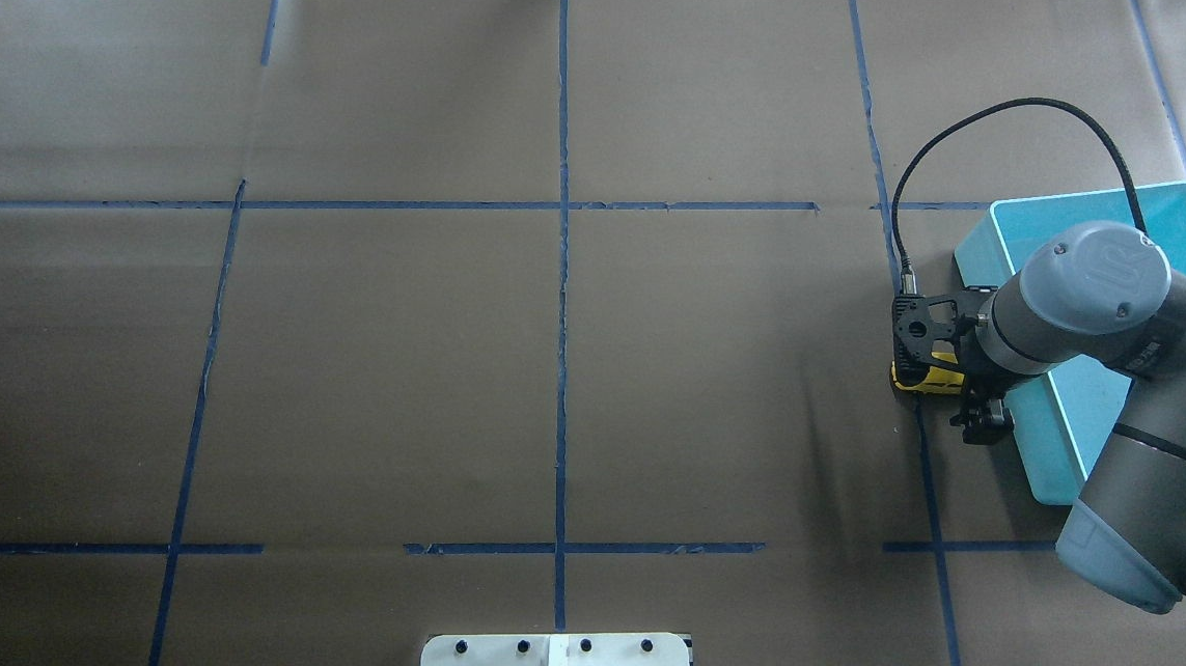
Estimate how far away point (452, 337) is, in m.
0.838
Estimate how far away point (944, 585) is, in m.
0.747
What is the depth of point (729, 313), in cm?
85.3
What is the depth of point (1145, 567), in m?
0.479
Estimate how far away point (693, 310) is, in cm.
85.2
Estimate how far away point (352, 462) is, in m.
0.789
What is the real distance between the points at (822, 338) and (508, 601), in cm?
45.1
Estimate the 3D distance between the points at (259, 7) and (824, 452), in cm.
92.9
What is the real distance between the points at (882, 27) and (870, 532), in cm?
66.5
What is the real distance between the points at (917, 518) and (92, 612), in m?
0.854
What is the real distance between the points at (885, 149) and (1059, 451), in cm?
40.8
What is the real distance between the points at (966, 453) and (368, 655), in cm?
66.1
